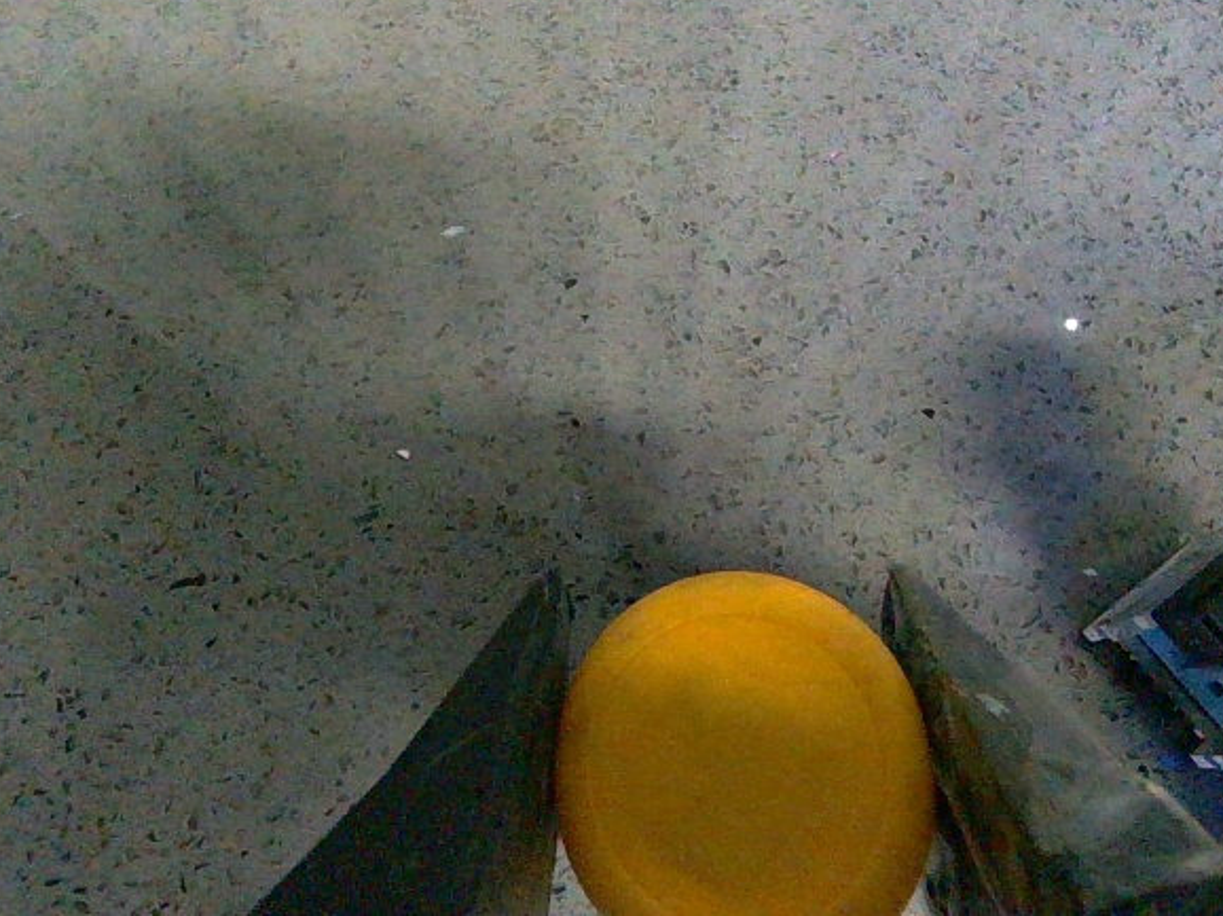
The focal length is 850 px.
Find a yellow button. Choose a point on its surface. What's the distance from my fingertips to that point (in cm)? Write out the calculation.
Where the fingertips would meet: pixel (716, 598), depth ≈ 10.2 cm
Yellow button: pixel (743, 762), depth ≈ 7.8 cm
Ahead = object depth - fingertip depth = 7.8 - 10.2 = -2.4 cm
Right of the fingertips ≈ 0.0 cm
Down from the fingertips ≈ 1.0 cm
Straight-line distance = √(ahead² + right² + down²) = √((-2.4)² + 0.0² + 1.0²) = 2.6 cm
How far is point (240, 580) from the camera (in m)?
0.160
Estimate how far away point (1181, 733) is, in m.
0.148
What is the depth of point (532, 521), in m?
0.164
